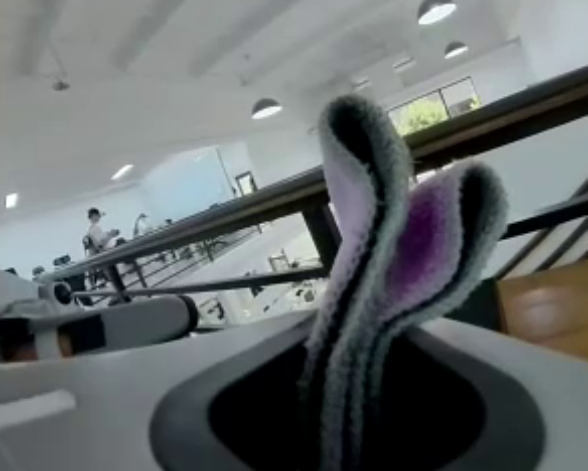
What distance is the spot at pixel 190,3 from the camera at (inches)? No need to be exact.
Around 163 in

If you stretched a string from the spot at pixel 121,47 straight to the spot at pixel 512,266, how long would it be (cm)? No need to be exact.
Around 652 cm

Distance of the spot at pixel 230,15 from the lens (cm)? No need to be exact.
Around 471 cm

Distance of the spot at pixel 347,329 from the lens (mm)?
Around 83 mm

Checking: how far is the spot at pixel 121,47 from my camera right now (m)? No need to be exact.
Around 4.66 m

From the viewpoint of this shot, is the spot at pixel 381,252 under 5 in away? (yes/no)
Yes

